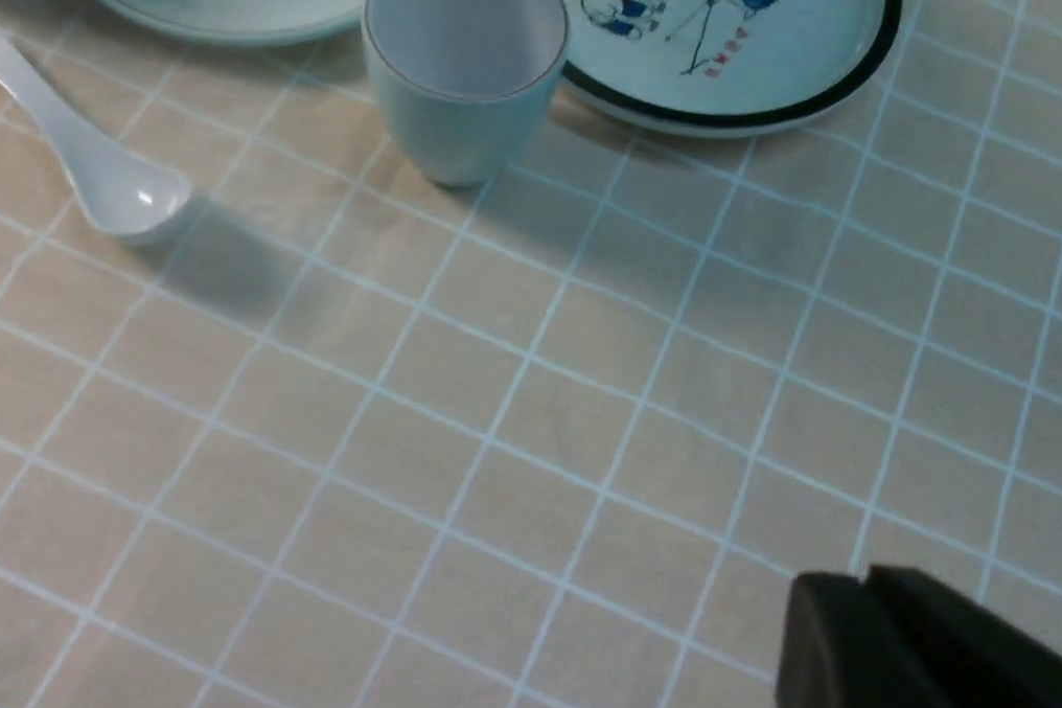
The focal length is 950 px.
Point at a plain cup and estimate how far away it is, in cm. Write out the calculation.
Pixel: (466, 55)
Edge pixels: (375, 93), (553, 93)
Span in the image = 553 - 375 = 178 px
True span ≈ 6.4 cm
Distance from the camera = focal length * true span / span in the image = 950 * 6.4 / 178 = 34.2 cm
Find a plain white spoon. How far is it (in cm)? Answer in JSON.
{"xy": [132, 191], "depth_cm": 37.4}
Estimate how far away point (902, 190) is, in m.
0.422
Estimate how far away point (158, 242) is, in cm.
37.5
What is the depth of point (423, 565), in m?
0.341
